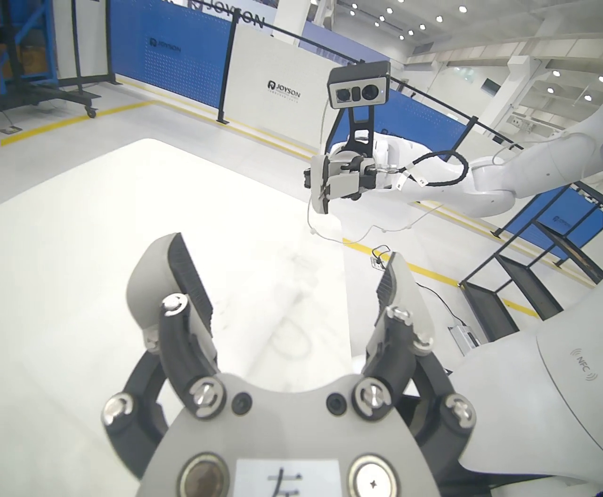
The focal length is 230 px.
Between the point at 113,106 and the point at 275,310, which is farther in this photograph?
the point at 113,106

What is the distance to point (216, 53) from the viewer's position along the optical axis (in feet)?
8.124

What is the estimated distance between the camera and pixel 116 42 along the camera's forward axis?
2440 mm

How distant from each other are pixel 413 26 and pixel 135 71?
6.153m

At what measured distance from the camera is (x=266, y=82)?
102.70 inches

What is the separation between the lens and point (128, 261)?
0.324 metres

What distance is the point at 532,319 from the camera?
80.75 inches

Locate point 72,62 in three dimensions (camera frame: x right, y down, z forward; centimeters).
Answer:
(-237.4, -199.3, 212.6)

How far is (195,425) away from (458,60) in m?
7.063

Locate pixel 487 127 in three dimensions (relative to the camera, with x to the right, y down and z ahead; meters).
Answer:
(2.388, -1.482, 2.600)

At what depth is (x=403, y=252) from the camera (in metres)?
2.084

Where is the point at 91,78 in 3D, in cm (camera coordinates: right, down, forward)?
(-239.0, -200.9, 242.5)

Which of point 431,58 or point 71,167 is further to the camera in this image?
point 431,58

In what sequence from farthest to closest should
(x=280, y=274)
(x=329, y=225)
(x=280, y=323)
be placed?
(x=329, y=225)
(x=280, y=274)
(x=280, y=323)

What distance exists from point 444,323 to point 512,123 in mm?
4405

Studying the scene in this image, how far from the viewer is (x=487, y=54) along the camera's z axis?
13.226ft

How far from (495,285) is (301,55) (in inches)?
126.35

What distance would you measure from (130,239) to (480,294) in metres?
2.453

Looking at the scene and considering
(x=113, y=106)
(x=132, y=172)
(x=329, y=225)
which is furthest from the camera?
(x=113, y=106)

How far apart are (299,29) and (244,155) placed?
11.442 feet

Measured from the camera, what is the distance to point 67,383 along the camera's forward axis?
8.06 inches

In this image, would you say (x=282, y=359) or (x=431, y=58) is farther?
(x=431, y=58)

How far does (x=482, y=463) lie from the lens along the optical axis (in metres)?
0.293
